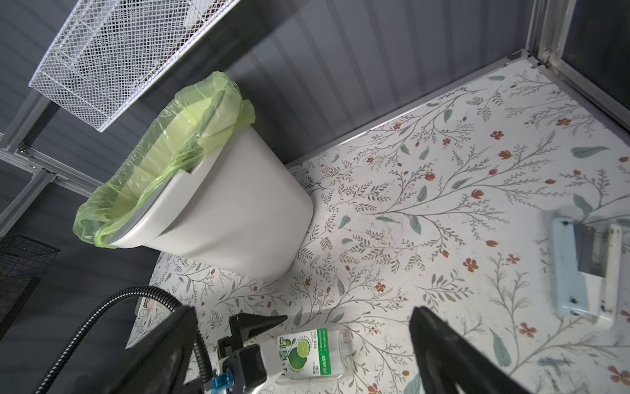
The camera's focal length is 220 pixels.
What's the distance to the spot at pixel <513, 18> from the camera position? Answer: 15.5 in
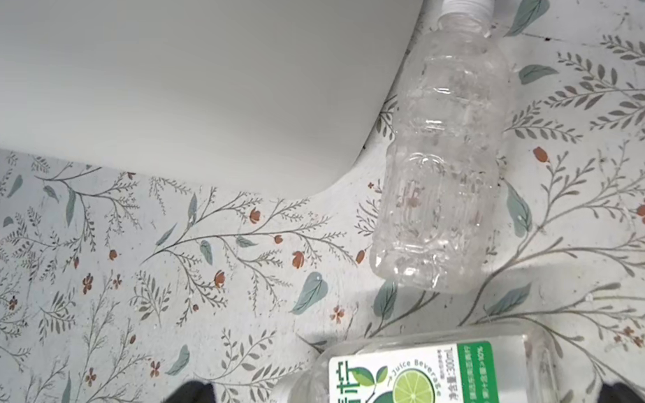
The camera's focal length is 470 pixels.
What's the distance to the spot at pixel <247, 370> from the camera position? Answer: 14.2 in
